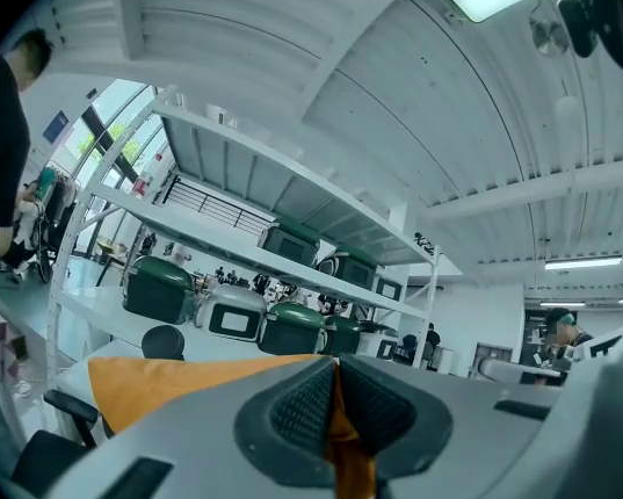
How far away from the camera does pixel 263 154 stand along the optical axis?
27.08 inches

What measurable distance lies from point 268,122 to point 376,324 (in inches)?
72.01

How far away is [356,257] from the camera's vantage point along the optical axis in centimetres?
92.0

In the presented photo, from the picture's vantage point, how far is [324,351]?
88.7 centimetres

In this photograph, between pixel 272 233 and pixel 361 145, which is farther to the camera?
pixel 361 145

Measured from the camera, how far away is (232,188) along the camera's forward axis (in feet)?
3.65

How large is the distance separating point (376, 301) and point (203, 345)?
2.617 feet

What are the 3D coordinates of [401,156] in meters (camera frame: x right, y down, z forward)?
(0.840, -0.916, 1.451)

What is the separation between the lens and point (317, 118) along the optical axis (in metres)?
1.41

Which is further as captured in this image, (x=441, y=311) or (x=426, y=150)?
(x=441, y=311)

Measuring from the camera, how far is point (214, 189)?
112.9cm

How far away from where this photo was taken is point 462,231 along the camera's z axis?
1.89 m

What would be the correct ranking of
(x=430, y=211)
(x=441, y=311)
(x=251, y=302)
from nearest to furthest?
(x=251, y=302), (x=430, y=211), (x=441, y=311)

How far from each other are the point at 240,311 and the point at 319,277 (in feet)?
1.38

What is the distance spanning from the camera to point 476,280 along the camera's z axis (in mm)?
2430

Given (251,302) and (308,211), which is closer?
(251,302)

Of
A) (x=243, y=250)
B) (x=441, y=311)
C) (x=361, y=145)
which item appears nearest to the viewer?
(x=243, y=250)

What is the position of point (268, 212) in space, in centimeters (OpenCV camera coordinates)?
(-31.1, -26.6, 125.7)

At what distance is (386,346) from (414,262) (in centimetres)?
67.9

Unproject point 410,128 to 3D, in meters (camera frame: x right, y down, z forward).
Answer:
(0.783, -1.030, 1.172)

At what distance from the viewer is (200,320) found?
2.301 feet

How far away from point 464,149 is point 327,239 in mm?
1434

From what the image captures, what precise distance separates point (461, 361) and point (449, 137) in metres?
3.93
